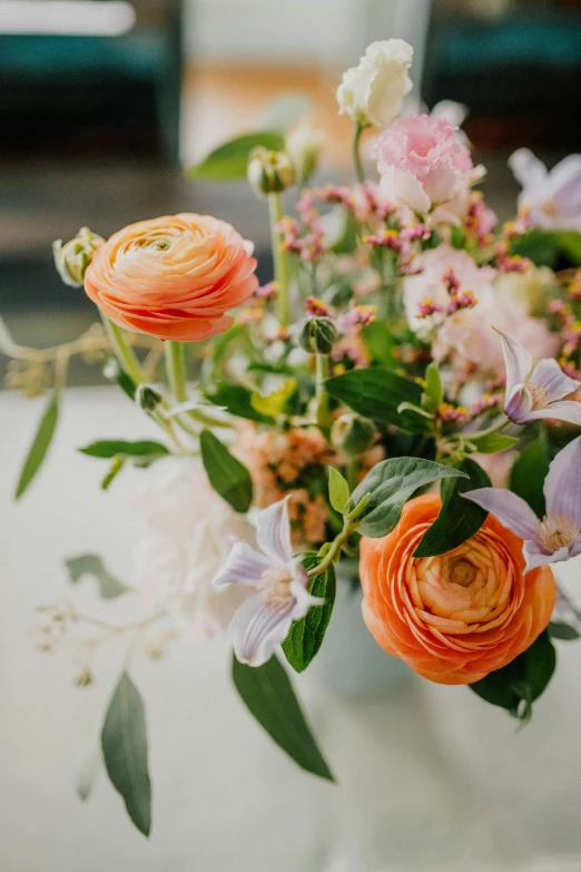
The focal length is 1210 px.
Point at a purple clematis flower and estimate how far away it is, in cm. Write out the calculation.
Position in the image: (268, 588)
Endpoints: (257, 664), (277, 503)
Apparent size = sqrt((277 - 257)**2 + (664 - 503)**2) = 162 px
Physical size ~ 5.2 cm
Depth = focal length * physical size / apparent size = 1210 * 5.2 / 162 = 38.8 cm
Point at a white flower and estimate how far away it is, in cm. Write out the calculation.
Position in the image: (186, 545)
Endpoints: (173, 458), (202, 636)
Apparent size = sqrt((202 - 173)**2 + (636 - 458)**2) = 180 px
Physical size ~ 7.2 cm
Depth = focal length * physical size / apparent size = 1210 * 7.2 / 180 = 48.4 cm
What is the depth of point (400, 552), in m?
0.416
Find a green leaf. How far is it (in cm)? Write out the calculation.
Position in the image: (128, 752)
Endpoints: (121, 673), (144, 834)
Apparent size = sqrt((144 - 121)**2 + (834 - 673)**2) = 163 px
Physical size ~ 6.4 cm
Depth = focal length * physical size / apparent size = 1210 * 6.4 / 163 = 47.5 cm
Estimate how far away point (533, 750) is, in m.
0.533
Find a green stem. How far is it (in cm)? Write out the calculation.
Position in the image: (279, 258)
Endpoints: (274, 194), (285, 327)
Apparent size = sqrt((285 - 274)**2 + (327 - 194)**2) = 133 px
Physical size ~ 5.7 cm
Depth = focal length * physical size / apparent size = 1210 * 5.7 / 133 = 51.9 cm
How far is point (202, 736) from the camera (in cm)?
53.4
